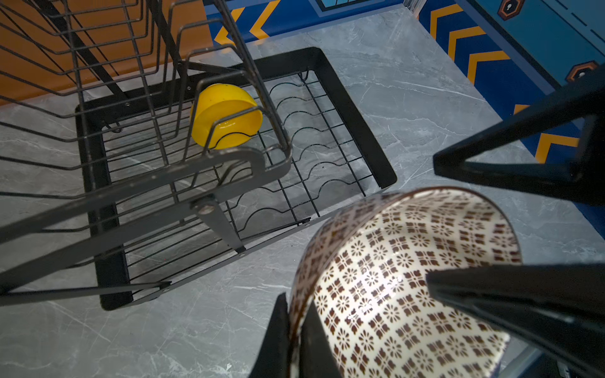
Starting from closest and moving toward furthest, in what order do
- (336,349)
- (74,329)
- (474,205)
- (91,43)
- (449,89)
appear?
(474,205)
(336,349)
(74,329)
(91,43)
(449,89)

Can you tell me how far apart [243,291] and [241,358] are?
7.8cm

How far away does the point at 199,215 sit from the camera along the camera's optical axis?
0.11 m

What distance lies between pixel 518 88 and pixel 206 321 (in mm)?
790

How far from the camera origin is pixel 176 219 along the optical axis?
10.9 cm

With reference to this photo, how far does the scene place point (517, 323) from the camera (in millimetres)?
76

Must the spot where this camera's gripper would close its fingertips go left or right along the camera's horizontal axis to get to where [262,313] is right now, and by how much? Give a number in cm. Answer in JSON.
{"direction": "left", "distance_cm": 4.7}

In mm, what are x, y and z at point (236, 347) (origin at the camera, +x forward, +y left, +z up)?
(292, 81, -210)

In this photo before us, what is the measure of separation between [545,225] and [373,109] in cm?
39.4

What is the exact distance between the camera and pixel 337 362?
118mm

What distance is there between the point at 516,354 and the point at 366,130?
0.40 meters

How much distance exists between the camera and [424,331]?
127 millimetres

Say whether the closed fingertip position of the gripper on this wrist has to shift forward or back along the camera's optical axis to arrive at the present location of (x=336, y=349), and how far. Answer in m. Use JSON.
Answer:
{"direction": "forward", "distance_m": 0.027}

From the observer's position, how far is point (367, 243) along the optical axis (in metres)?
0.13

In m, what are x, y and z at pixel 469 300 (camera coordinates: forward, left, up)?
(0.083, -0.068, -0.042)

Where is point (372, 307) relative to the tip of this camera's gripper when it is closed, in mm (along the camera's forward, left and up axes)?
(43, -51, -24)

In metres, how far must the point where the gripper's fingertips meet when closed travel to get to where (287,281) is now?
0.25

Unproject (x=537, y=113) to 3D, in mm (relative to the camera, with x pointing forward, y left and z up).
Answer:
(100, -115, 32)

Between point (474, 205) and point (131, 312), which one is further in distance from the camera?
point (131, 312)

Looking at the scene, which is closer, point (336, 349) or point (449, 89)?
point (336, 349)

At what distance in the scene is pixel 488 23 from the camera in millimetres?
506

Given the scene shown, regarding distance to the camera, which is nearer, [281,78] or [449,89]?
[281,78]

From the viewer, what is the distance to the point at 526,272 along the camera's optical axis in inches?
2.55

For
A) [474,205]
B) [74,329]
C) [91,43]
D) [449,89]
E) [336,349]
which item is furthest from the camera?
[449,89]

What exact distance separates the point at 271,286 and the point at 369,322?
21.3 centimetres

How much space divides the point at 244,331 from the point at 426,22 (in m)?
0.86

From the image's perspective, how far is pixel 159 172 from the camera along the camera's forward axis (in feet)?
0.25
